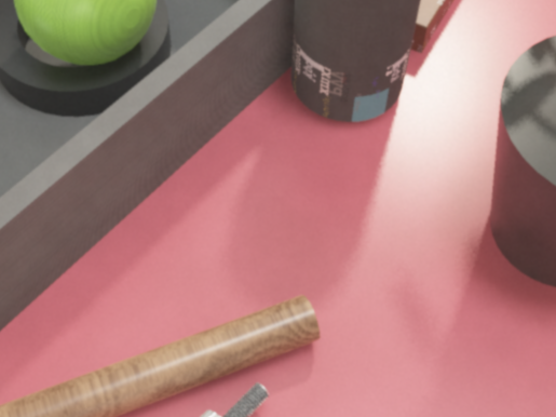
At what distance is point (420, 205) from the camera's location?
0.530 m

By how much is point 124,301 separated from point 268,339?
8.7 cm

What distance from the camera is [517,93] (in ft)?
1.459

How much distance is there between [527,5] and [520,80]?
0.196 metres

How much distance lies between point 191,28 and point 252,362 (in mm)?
248

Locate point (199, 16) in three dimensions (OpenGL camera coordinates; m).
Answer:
(-0.053, 0.129, -0.607)

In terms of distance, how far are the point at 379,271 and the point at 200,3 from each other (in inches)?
9.16

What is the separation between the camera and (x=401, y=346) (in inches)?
18.91

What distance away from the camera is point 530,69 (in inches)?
17.86

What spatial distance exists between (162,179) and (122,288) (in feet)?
0.240

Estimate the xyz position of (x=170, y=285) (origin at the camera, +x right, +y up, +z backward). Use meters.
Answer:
(-0.059, -0.042, -0.497)

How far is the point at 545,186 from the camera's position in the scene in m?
0.422

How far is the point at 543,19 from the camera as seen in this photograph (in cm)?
61.6

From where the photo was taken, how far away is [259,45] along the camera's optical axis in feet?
1.759

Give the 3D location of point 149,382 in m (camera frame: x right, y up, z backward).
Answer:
(-0.063, -0.085, -0.441)

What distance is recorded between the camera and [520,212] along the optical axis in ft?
1.507

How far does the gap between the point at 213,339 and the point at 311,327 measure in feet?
0.166

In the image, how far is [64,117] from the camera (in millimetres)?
557
